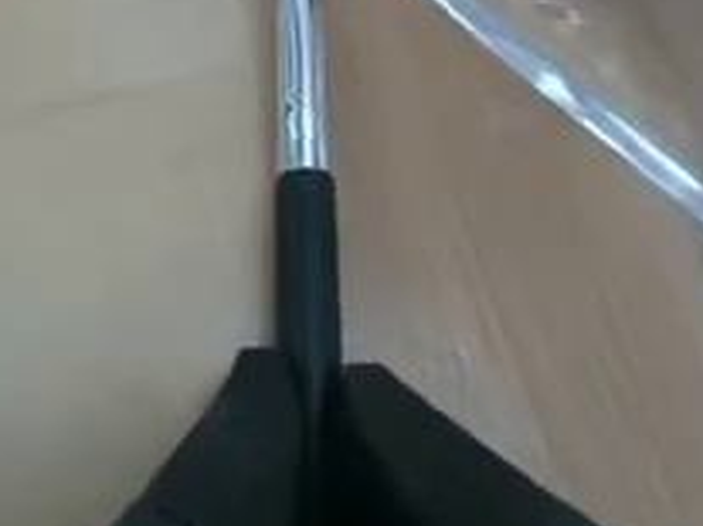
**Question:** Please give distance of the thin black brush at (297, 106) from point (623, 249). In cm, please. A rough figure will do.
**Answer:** I get 3 centimeters.

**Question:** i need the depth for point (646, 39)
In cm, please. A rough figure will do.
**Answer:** 12 centimeters, roughly.

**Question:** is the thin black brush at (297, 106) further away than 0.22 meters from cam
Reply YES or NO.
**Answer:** NO

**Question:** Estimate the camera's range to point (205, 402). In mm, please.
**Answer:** About 98 millimeters from the camera.

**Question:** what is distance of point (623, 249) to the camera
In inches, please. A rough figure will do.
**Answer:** Approximately 4 inches.

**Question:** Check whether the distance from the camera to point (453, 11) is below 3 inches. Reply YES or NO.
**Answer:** NO

